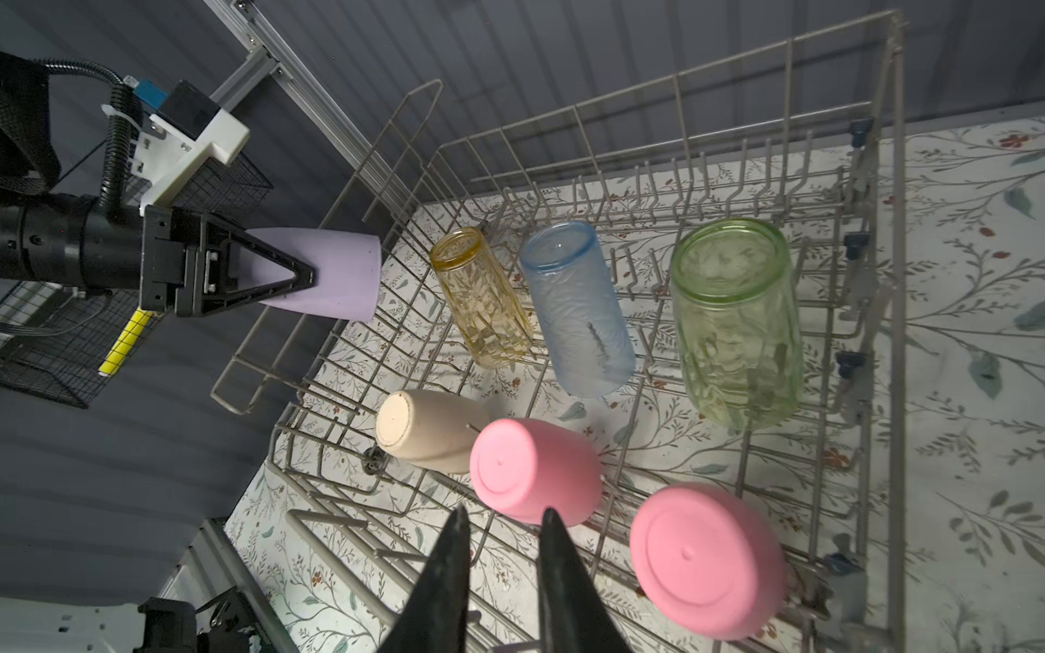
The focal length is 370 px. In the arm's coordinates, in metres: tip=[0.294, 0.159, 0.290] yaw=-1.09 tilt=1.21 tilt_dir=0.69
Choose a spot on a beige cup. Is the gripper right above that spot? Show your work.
Beige cup: pixel (422, 429)
Spot straight below the gripper: (635, 588)
Offset right in the picture: about -0.165 m
Offset up in the picture: about 0.116 m
Picture right, in the arm's axes = (cos(yaw), sin(yaw)) = (cos(-1.09), sin(-1.09)) = (0.462, -0.887)
Picture up, in the arm's axes = (-sin(yaw), cos(yaw)) = (0.887, 0.462)
Move = offset right * picture right + offset up * picture up = -0.165 * (0.462, -0.887) + 0.116 * (0.887, 0.462) = (0.027, 0.200) m
New position = tip + move = (0.294, 0.159) + (0.027, 0.200) = (0.321, 0.359) m
Length of the move = sqrt(0.027^2 + 0.200^2) = 0.202 m
Lined up (within 0.02 m)? 0.202 >= 0.02, so no
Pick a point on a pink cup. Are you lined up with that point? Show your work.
Pink cup: pixel (535, 463)
Spot straight below the gripper: (635, 588)
Offset right in the picture: about -0.052 m
Offset up in the picture: about 0.065 m
Picture right, in the arm's axes = (cos(yaw), sin(yaw)) = (cos(-1.09), sin(-1.09)) = (0.462, -0.887)
Picture up, in the arm's axes = (-sin(yaw), cos(yaw)) = (0.887, 0.462)
Move = offset right * picture right + offset up * picture up = -0.052 * (0.462, -0.887) + 0.065 * (0.887, 0.462) = (0.034, 0.076) m
New position = tip + move = (0.294, 0.159) + (0.034, 0.076) = (0.328, 0.235) m
Length of the move = sqrt(0.034^2 + 0.076^2) = 0.083 m
Lined up (within 0.02 m)? 0.083 >= 0.02, so no
